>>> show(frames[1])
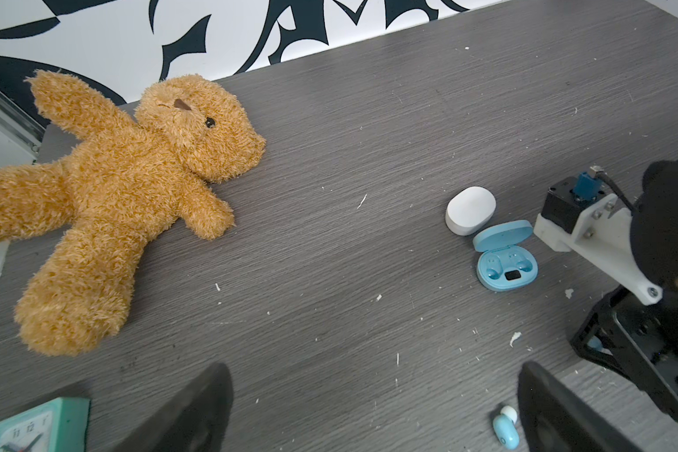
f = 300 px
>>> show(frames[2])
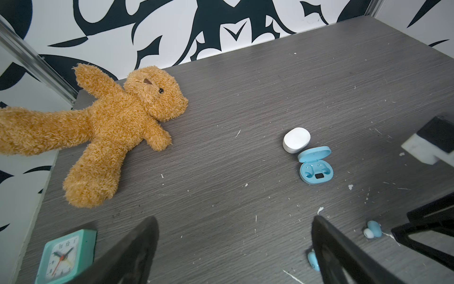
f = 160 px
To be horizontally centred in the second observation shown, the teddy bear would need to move right.
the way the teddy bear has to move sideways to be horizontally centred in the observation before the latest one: right.
